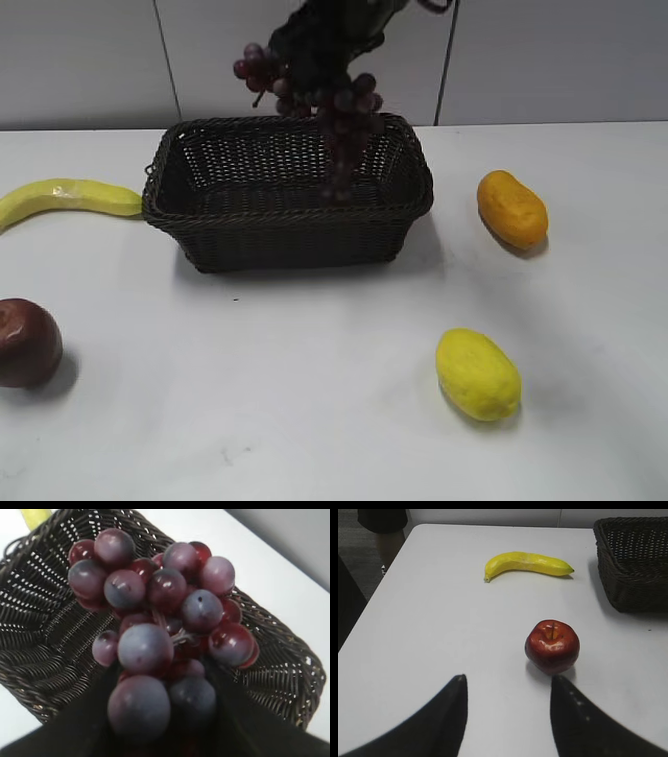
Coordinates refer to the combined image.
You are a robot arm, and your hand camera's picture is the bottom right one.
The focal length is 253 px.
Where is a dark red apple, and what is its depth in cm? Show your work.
Position in the image: (551, 645)
Edges: (534, 627), (572, 665)
Size in the image = sqrt((572 - 534)^2 + (665 - 627)^2) = 54 px
Physical size: about 7.0 cm
Depth = focal length * physical size / size in the image = 253 * 7.0 / 54 = 32.8 cm
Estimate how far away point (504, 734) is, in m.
0.319
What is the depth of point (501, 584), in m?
0.500
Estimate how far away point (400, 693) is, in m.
0.355
